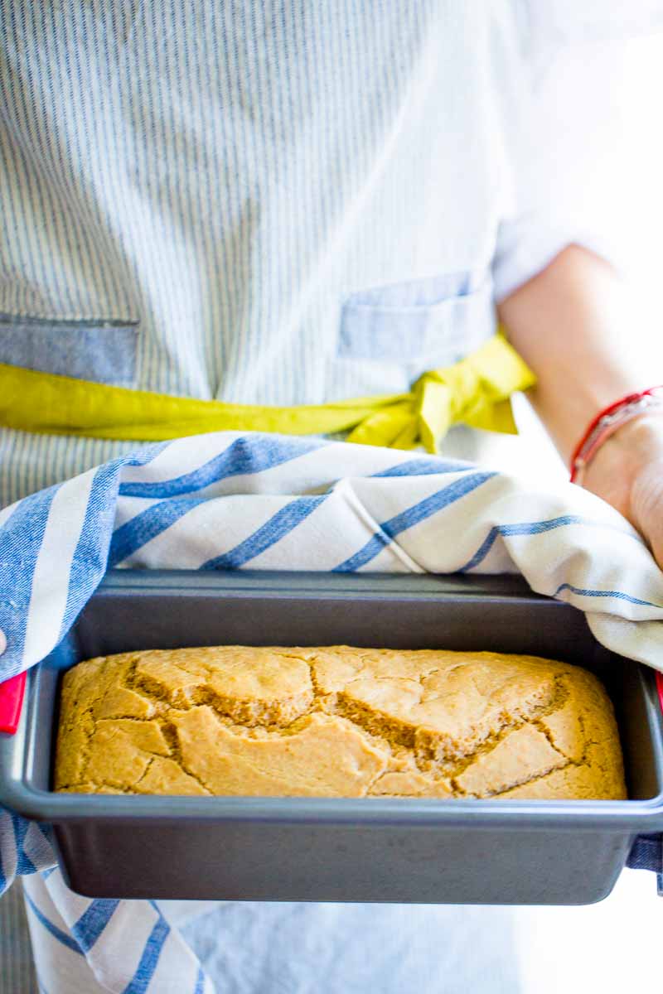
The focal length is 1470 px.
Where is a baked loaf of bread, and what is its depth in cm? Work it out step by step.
Location: (338, 726)
Endpoints: (60, 721), (617, 730)
Size in the image = sqrt((617 - 60)^2 + (730 - 721)^2) = 557 px
Physical size ≈ 23.3 cm
Depth = focal length * physical size / size in the image = 1470 * 23.3 / 557 = 61.5 cm
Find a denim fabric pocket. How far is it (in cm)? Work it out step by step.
Location: (418, 321)
Endpoints: (339, 335), (494, 307)
Size in the image = sqrt((494 - 339)^2 + (335 - 307)^2) = 158 px
Physical size ≈ 8.1 cm
Depth = focal length * physical size / size in the image = 1470 * 8.1 / 158 = 75.4 cm
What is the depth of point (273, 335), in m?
0.714
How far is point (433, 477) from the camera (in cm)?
66.4
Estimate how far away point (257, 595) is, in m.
0.633
